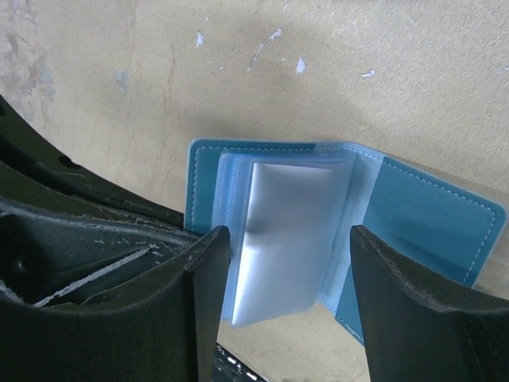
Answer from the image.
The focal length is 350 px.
### How far are the gripper fingertips from the wallet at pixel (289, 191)? Answer in m. Roughly is fine. Number only.
0.02

